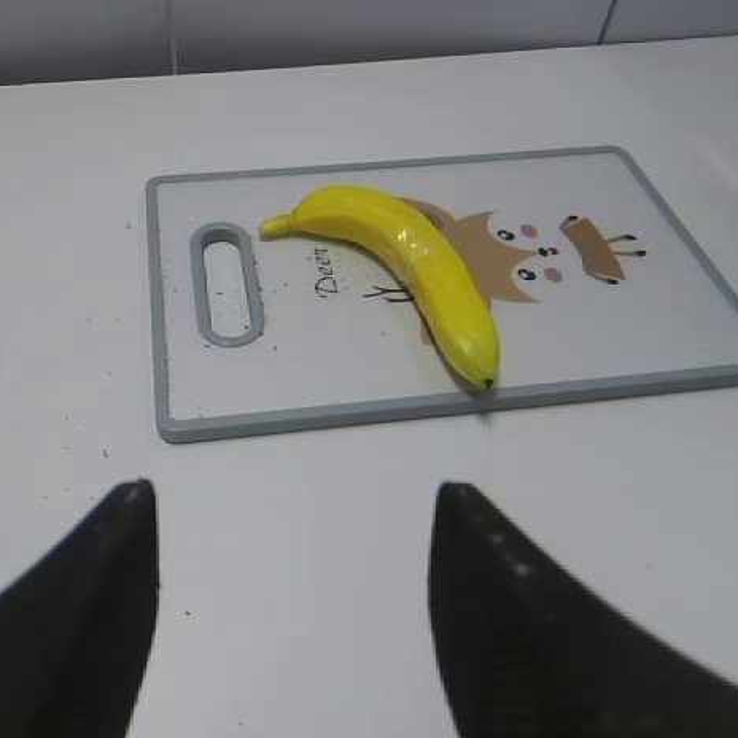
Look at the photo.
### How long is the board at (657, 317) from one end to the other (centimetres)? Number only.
36.4

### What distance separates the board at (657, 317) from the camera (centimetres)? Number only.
48.4

